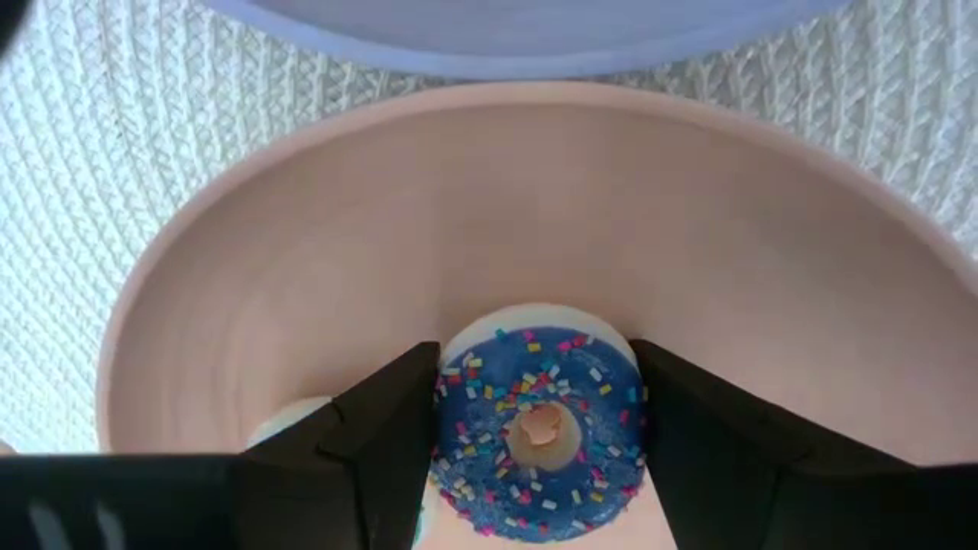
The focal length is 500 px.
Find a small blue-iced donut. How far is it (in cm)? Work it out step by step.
Position in the image: (538, 466)
Edge pixels: (437, 419), (643, 426)
Apparent size = sqrt((643 - 437)^2 + (426 - 419)^2) = 206 px
Real size: about 3.9 cm
Depth = focal length * real size / apparent size = 500 * 3.9 / 206 = 9.5 cm
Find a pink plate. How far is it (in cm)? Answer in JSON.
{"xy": [263, 307], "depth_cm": 10.6}
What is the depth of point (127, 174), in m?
0.11
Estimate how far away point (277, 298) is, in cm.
10.5
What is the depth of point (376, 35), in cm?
7.1
